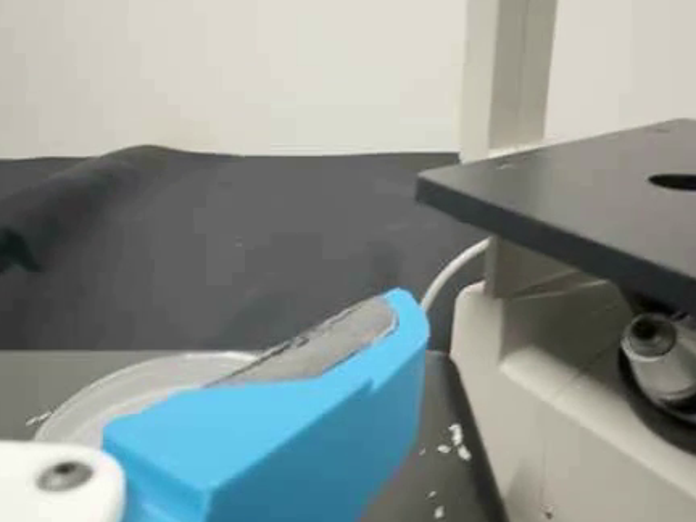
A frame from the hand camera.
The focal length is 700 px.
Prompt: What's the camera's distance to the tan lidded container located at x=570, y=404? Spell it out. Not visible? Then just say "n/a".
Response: n/a

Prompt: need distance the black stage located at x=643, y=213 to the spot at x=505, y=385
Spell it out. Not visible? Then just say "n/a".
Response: one hundred seventeen millimetres

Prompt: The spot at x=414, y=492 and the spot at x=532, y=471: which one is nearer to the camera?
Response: the spot at x=414, y=492

